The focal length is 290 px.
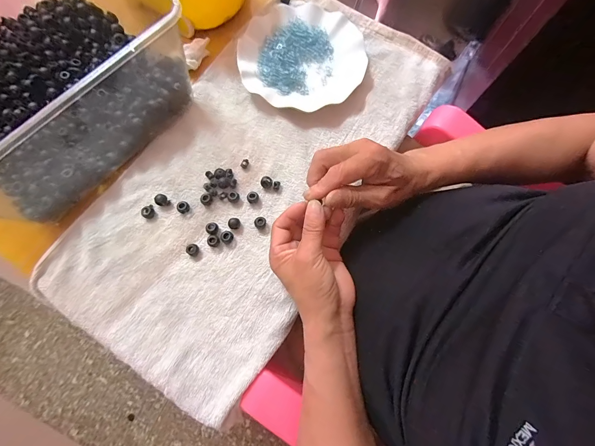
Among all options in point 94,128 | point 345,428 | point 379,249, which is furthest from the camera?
point 94,128

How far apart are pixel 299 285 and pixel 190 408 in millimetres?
187

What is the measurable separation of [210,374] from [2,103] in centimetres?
44.2

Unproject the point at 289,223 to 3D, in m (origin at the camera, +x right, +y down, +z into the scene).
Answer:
(-0.009, 0.000, 0.316)

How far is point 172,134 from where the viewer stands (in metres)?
0.40

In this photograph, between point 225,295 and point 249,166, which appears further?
point 249,166

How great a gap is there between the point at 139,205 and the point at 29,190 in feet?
0.41

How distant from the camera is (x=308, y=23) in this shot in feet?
1.45

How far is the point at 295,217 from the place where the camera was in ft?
1.03

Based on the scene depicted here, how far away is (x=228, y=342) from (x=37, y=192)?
0.29m

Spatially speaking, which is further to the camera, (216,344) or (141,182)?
(141,182)

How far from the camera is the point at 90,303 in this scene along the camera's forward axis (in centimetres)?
33.7

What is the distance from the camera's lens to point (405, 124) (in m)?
0.42

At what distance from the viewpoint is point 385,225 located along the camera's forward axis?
0.33m

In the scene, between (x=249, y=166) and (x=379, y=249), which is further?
(x=249, y=166)

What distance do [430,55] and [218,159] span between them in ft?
1.21

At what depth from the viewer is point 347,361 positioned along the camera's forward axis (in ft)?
0.94

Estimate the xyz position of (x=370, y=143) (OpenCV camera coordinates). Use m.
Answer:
(0.076, -0.082, 0.301)

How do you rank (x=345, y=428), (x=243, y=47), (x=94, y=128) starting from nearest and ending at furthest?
1. (x=345, y=428)
2. (x=94, y=128)
3. (x=243, y=47)

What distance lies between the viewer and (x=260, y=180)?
38.5 cm

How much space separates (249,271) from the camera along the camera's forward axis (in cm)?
35.4

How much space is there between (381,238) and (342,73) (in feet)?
0.85

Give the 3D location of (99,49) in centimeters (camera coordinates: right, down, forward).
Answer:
(-28.1, -24.6, 40.5)
